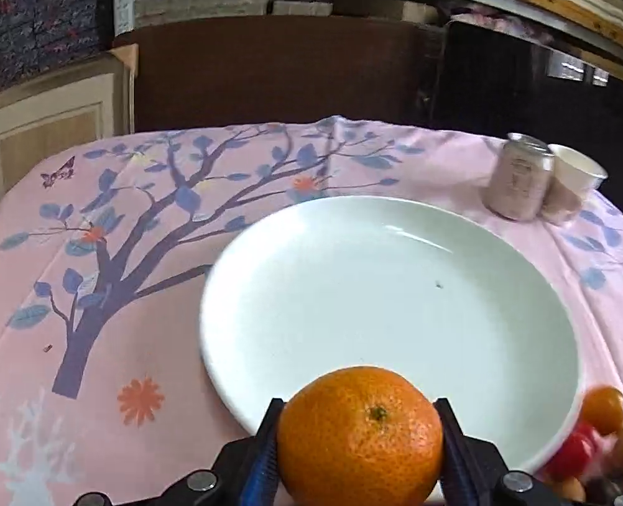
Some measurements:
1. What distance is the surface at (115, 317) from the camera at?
approximately 25.8 centimeters
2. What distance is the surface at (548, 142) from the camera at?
approximately 104.8 centimeters
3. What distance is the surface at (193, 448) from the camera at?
approximately 18.6 centimeters
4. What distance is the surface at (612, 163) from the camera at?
approximately 106.7 centimeters
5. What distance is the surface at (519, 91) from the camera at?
approximately 95.8 centimeters
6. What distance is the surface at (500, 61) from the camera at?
approximately 91.2 centimeters
